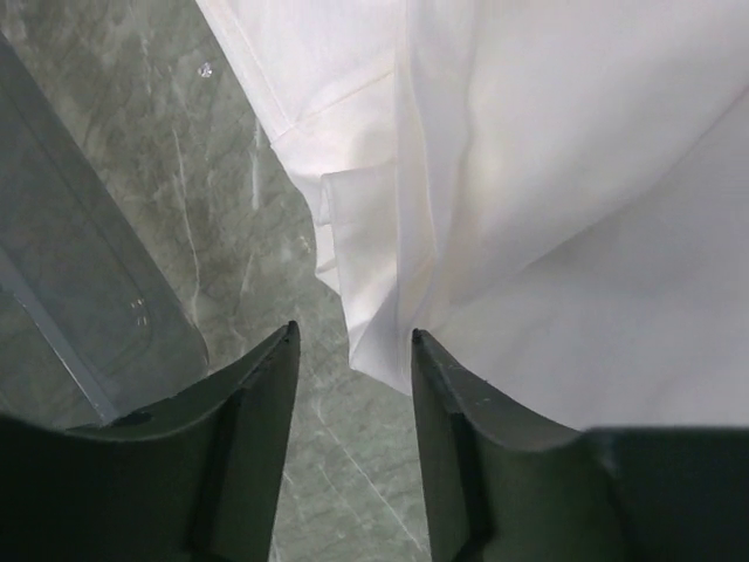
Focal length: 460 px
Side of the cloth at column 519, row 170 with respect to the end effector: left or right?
Right
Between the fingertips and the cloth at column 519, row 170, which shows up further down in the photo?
The fingertips
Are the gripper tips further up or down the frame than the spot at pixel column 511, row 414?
Up
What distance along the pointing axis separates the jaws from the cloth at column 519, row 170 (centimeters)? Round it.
5cm
